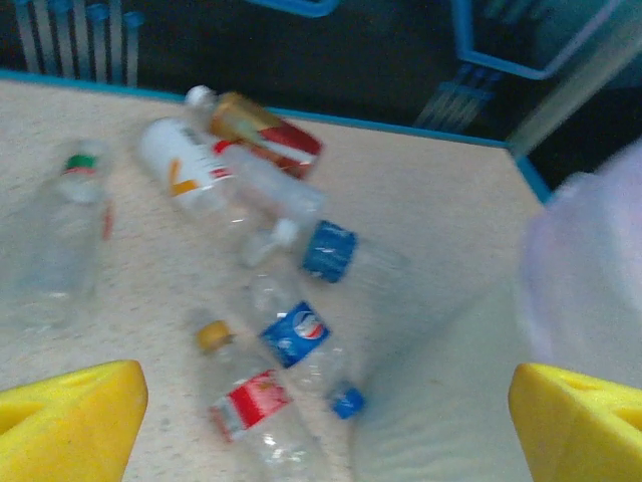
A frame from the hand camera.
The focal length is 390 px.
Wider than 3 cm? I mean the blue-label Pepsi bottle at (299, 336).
yes
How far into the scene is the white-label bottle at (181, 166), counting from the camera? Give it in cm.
40.2 cm from the camera.
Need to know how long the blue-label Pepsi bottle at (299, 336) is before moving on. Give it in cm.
around 15.7 cm
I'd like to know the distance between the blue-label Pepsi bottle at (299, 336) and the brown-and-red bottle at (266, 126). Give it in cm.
The distance is about 26.6 cm.
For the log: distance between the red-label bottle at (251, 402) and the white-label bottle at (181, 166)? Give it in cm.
Close to 24.3 cm.
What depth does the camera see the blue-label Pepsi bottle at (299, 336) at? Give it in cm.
It's 35.3 cm away.
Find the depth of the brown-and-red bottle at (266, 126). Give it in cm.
The depth is 48.1 cm.
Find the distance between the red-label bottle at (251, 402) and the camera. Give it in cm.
Maybe 30.1 cm.
